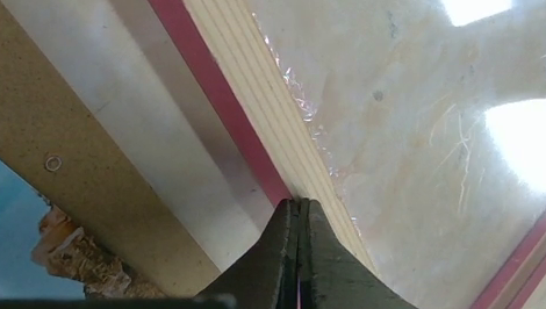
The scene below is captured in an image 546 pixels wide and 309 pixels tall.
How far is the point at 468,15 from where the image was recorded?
202 millimetres

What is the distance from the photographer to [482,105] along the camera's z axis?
0.226 metres

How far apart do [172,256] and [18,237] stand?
42mm

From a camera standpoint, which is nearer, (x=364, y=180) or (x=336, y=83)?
(x=336, y=83)

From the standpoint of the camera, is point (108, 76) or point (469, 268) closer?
point (108, 76)

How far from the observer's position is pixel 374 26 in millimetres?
172

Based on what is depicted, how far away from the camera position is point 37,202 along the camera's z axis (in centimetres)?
12.0

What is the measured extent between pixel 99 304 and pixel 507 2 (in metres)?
0.228

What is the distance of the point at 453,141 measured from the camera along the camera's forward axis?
8.69 inches

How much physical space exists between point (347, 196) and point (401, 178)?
0.030 m

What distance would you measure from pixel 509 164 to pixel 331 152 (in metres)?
0.131

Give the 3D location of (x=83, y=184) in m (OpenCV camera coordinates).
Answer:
(-0.046, 0.007, 0.125)

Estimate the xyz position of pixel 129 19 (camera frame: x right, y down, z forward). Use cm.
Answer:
(-3.5, -3.3, 12.3)

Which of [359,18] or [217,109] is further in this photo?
[359,18]

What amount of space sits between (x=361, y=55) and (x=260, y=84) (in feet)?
0.179

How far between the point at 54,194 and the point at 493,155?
0.204 m

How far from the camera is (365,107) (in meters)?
0.181

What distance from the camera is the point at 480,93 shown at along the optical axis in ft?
0.729

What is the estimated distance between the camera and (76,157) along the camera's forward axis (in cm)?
12.2

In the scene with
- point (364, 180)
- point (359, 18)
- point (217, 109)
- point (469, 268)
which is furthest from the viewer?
point (469, 268)

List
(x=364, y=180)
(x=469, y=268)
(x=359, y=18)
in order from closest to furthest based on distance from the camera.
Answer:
(x=359, y=18), (x=364, y=180), (x=469, y=268)

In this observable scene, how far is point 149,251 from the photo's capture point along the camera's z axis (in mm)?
141

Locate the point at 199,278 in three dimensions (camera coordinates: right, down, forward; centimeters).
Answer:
(-2.2, 3.8, 15.5)
